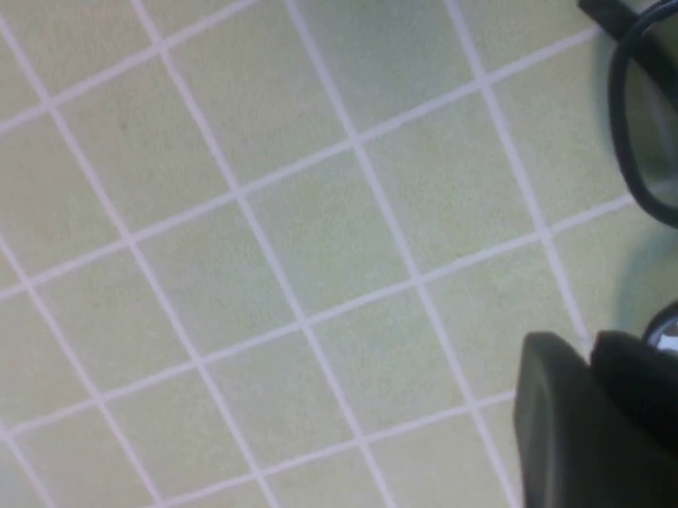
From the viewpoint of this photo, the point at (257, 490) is 24 centimeters away.
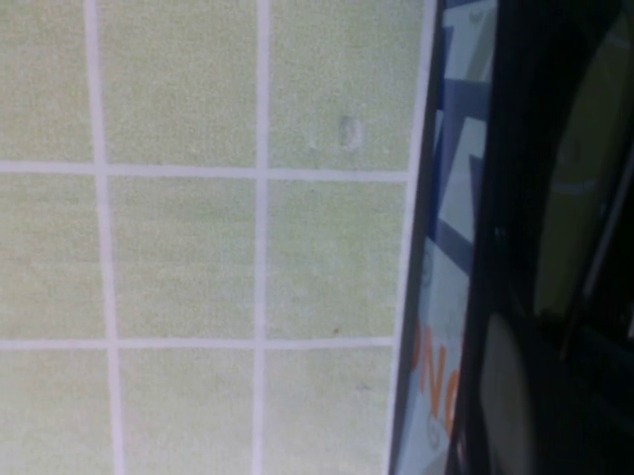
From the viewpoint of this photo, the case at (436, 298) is 15 centimeters away.
